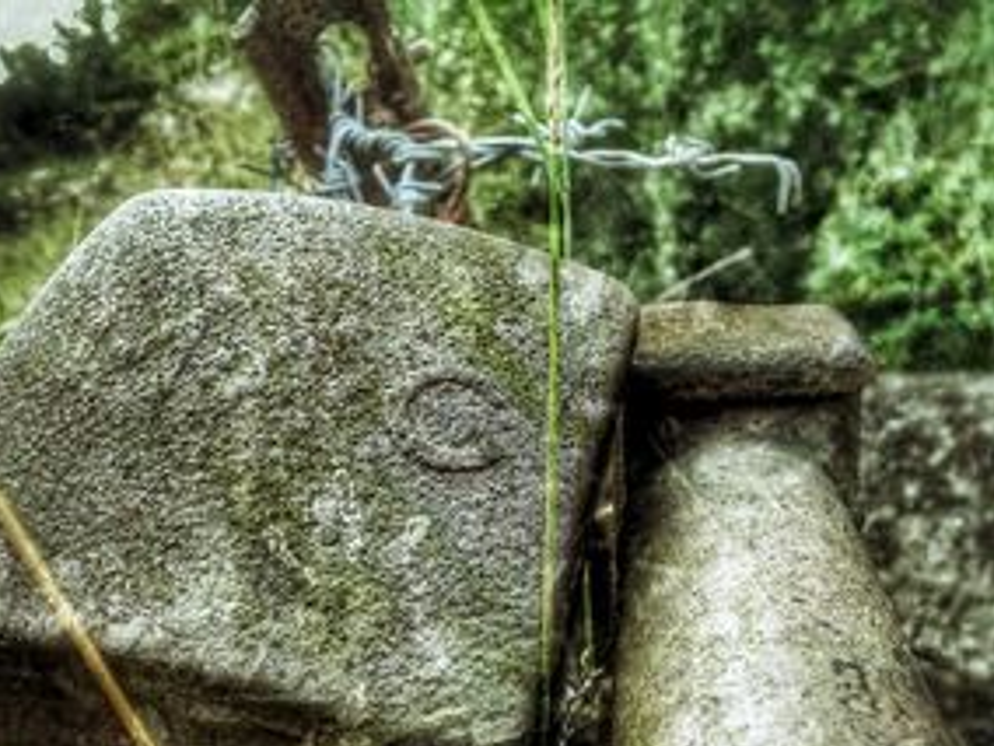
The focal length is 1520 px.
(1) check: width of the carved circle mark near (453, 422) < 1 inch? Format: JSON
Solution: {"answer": false}
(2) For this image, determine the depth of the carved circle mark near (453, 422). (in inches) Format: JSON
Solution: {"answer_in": 22}
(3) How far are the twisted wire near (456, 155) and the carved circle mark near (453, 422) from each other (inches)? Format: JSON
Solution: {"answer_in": 10}
